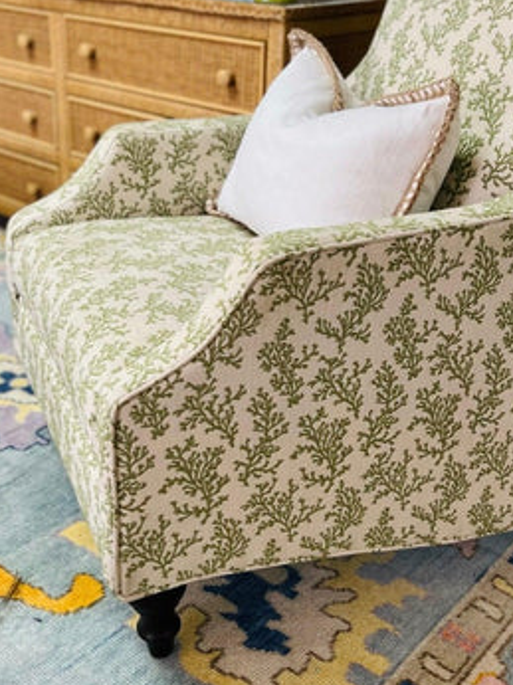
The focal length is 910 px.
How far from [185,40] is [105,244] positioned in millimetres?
798

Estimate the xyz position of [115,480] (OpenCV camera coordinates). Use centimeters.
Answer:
(-18, 17, 115)

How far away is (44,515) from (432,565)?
69 cm

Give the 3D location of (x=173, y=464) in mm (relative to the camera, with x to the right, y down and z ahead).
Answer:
(-106, 154, 1172)

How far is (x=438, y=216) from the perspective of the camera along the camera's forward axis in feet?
3.90

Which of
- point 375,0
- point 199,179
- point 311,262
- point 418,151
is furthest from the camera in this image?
point 375,0

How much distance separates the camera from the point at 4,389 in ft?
6.79

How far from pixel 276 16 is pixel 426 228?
0.93 m

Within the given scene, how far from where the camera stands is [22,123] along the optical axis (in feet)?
8.88

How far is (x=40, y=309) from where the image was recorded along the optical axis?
1.49 meters

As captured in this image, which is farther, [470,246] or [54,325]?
[54,325]

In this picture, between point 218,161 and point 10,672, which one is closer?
point 10,672

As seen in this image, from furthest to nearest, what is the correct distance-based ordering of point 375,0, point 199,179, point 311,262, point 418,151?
point 375,0 > point 199,179 > point 418,151 > point 311,262

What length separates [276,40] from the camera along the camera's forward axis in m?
1.91

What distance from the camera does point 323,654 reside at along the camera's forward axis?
4.52ft

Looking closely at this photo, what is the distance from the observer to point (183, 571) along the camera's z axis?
1.26 metres

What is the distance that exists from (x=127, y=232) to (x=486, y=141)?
0.63 m

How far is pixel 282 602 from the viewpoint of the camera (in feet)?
4.83

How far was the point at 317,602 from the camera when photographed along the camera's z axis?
58.1 inches

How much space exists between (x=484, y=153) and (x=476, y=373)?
36 centimetres

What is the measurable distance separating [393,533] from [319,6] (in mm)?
1172

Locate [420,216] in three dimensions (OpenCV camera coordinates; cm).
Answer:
(21, -16, 119)

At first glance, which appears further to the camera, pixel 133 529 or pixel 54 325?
pixel 54 325
